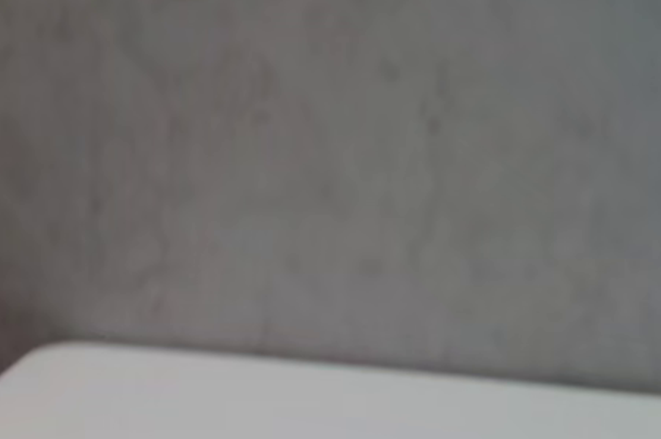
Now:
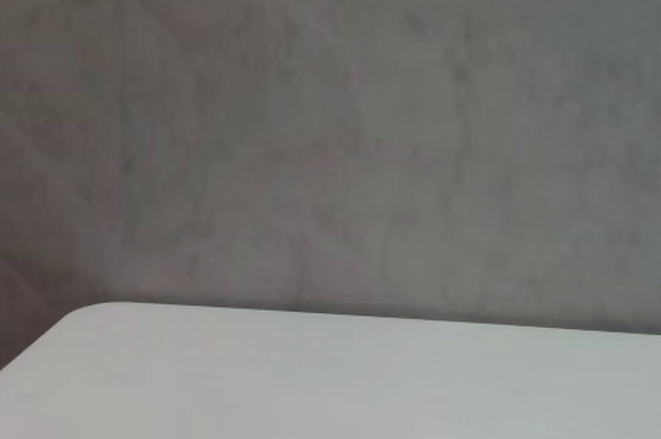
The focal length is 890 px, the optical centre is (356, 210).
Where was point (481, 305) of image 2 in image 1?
[447, 355]
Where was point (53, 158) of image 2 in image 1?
[19, 193]
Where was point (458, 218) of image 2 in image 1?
[426, 268]
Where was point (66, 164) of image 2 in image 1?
[32, 199]
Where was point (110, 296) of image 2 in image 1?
[70, 335]
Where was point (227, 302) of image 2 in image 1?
[190, 345]
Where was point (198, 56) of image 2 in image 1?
[172, 96]
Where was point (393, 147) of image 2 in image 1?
[364, 194]
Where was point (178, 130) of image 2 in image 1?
[148, 170]
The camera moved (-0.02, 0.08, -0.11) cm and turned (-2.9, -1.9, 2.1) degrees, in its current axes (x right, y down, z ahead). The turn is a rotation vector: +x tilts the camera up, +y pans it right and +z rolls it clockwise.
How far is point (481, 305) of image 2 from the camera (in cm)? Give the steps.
Match in image 1: (447, 355)
Lens distortion: small
Corrected for the turn = (447, 355) rotated by (2.9, 1.9, -2.1) degrees = (481, 306)
Disparity in y = 306 − 305 = 1 px, too small to triangulate
Depth by eye ≈ 55.0 cm
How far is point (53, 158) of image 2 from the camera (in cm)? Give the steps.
Match in image 1: (19, 193)
Lens distortion: small
Corrected for the turn = (19, 193) rotated by (2.9, 1.9, -2.1) degrees = (51, 160)
Disparity in x = 51 − 53 = -2 px, too small to triangulate
Depth by eye ≈ 54.6 cm
